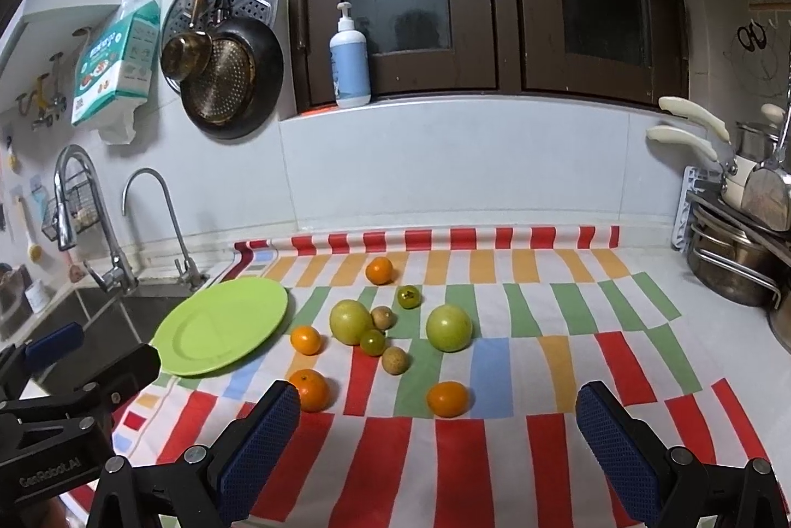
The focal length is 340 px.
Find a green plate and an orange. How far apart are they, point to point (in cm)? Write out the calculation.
Green plate: pixel (223, 325), depth ≈ 40.0 cm
Orange: pixel (448, 399), depth ≈ 27.2 cm
Offset across the image ≈ 31.0 cm
Depth offset = 40.0 - 27.2 = 12.8 cm
Straight-line distance = √(offset across the image² + depth offset²) = √(31.0² + 12.8²) = 33.5 cm
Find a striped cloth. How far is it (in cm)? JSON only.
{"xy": [411, 475], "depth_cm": 23.0}
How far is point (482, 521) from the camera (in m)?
0.19
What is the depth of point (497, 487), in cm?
21.7
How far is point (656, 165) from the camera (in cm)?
48.3
